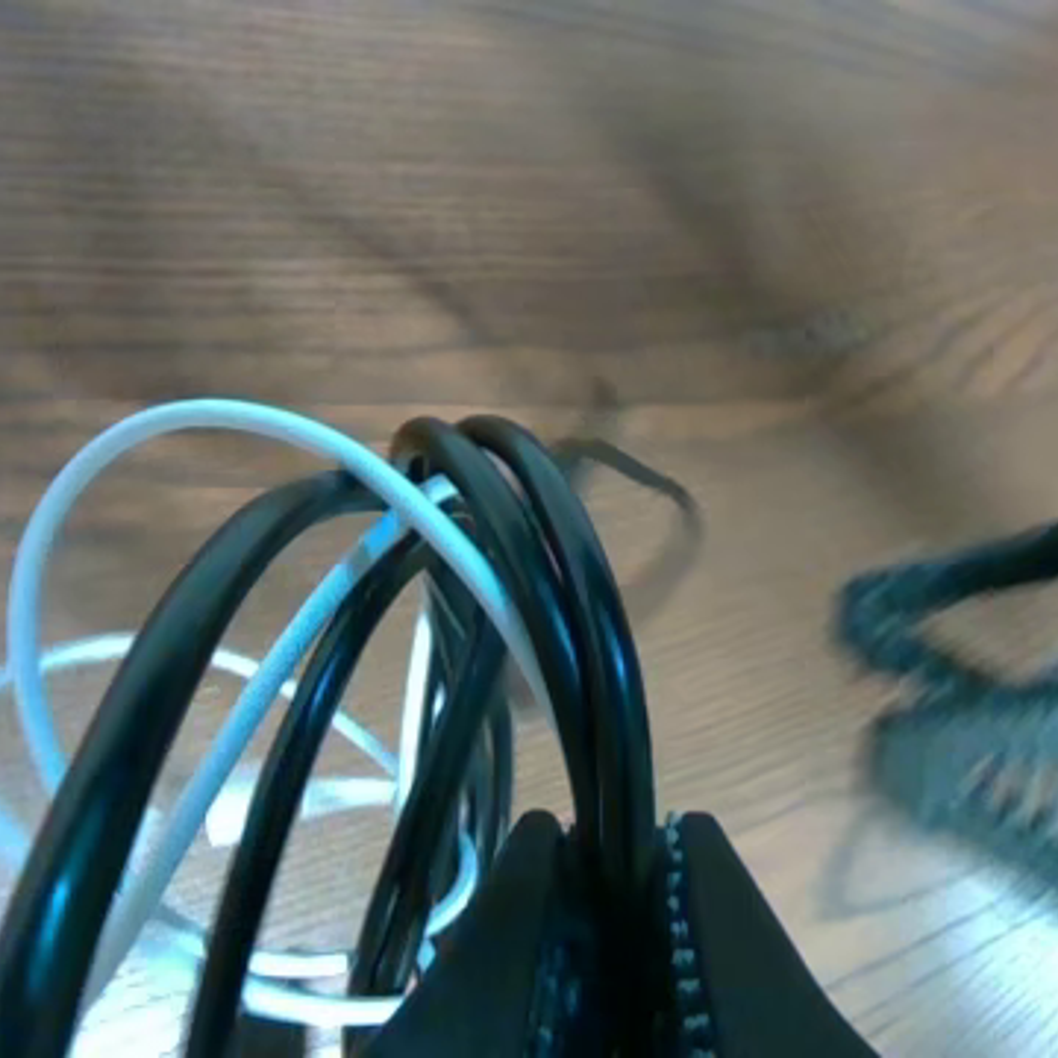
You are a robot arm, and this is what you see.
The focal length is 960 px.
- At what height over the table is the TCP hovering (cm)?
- The tips are 24.8 cm up.
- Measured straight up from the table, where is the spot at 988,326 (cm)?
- It's 0.0 cm up.
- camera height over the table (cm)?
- It's 33.3 cm up.
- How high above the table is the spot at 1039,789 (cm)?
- Its height is 24.2 cm.
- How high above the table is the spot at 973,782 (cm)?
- It's 23.6 cm up.
